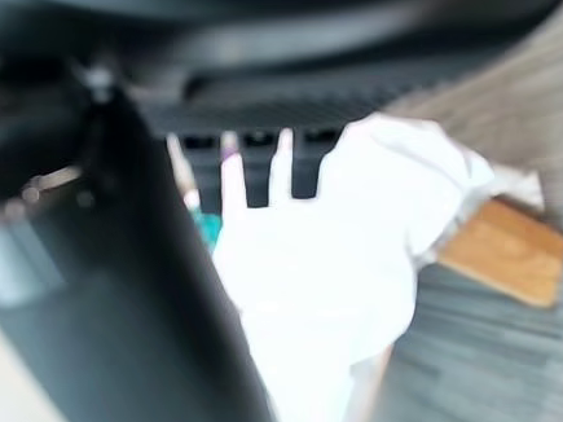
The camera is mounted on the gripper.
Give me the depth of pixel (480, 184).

27.6 inches

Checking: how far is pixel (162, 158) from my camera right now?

2.9 inches

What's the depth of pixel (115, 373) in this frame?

2.7 inches

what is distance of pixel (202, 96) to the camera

2.4 inches

